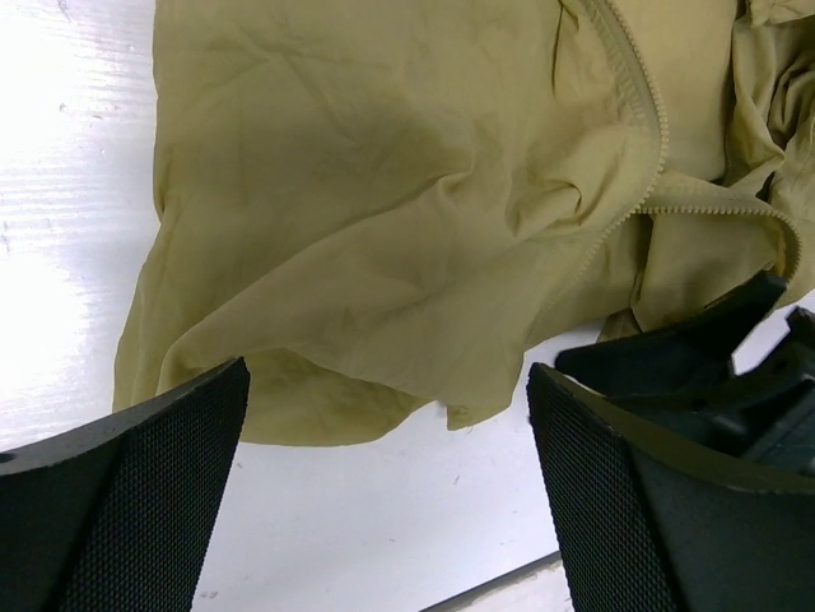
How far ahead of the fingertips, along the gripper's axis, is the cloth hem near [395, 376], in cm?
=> 3.9
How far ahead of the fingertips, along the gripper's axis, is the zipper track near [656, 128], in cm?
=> 15.0
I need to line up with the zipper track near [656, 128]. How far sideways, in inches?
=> 5.1 to the right
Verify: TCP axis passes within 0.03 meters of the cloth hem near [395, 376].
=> no
